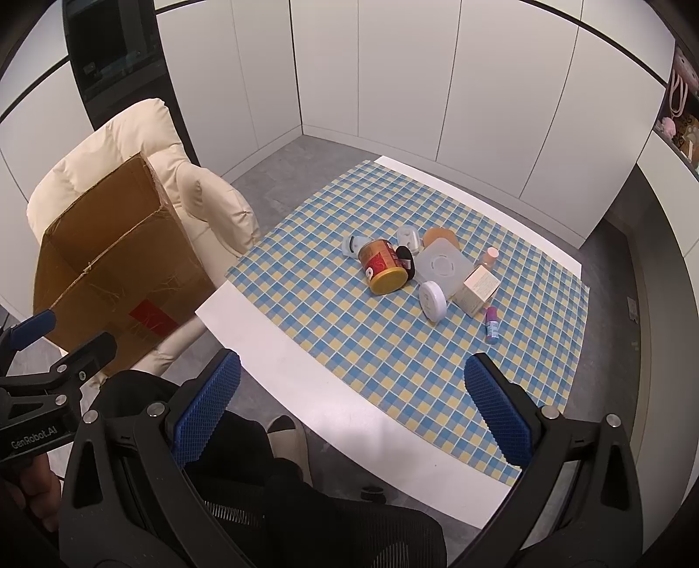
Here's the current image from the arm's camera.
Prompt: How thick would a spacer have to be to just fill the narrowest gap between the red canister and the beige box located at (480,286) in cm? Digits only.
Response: 7

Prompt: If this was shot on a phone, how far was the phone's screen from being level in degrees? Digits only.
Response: 32

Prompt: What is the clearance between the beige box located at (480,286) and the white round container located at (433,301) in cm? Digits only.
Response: 4

